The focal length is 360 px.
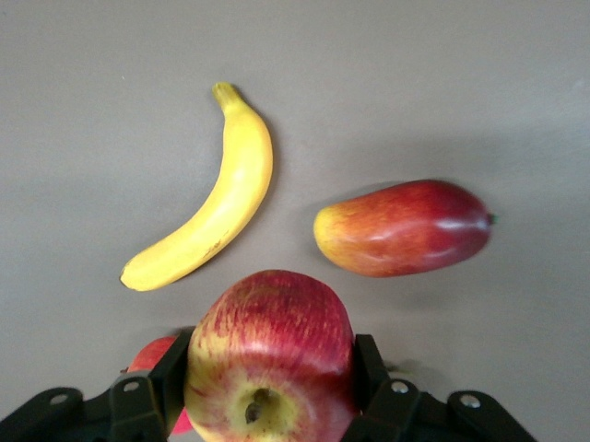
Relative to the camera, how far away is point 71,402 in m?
0.102

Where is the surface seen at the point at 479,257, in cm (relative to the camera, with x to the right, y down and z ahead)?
(14.3, 2.6, 28.0)

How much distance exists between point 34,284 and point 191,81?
0.253 m

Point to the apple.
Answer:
(270, 358)

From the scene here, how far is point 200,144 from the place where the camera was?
11.81 inches

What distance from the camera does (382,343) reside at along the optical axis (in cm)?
30.5

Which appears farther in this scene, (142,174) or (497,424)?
(142,174)

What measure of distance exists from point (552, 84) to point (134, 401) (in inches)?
12.31

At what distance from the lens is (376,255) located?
9.41 inches

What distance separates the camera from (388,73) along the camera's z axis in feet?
0.879

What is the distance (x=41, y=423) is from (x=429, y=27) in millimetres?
304

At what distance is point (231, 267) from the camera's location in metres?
0.314

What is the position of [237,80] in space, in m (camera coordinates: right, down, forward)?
(-0.049, -0.116, 0.286)

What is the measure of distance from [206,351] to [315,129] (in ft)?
0.666

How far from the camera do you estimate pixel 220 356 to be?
0.124 metres

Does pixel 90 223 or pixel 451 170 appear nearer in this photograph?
pixel 451 170

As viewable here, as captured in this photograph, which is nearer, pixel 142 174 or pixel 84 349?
pixel 142 174

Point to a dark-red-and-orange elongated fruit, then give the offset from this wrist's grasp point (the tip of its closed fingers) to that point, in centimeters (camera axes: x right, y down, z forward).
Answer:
(403, 227), offset (7.8, -6.0, 6.6)

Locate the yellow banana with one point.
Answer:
(206, 215)

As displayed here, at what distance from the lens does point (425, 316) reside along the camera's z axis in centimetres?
29.5
